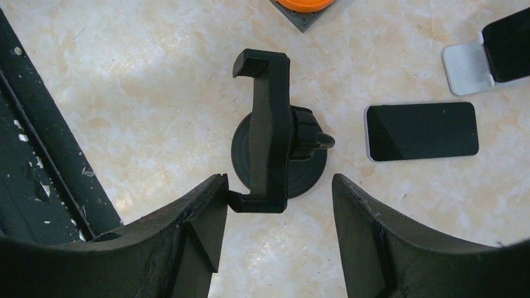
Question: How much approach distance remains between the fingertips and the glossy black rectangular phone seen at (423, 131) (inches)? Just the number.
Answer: 6.4

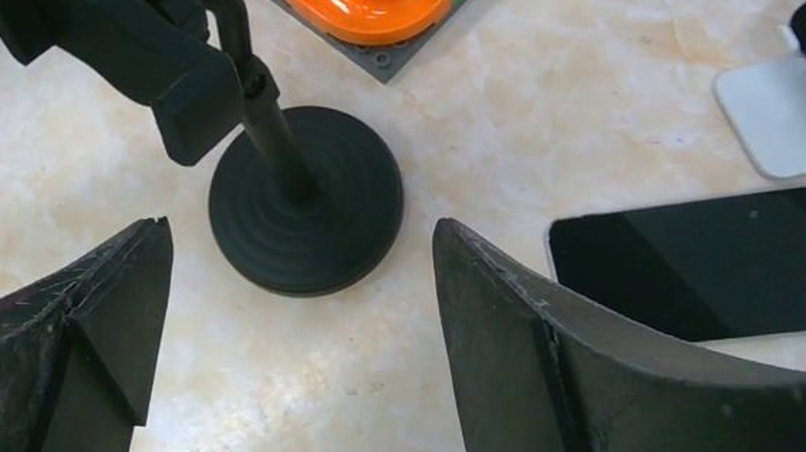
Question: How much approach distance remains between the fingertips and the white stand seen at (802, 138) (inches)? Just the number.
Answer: 5.2

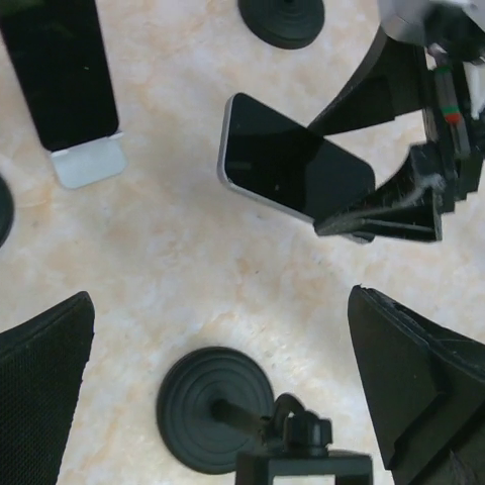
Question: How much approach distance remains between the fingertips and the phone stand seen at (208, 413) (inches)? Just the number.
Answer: 2.2

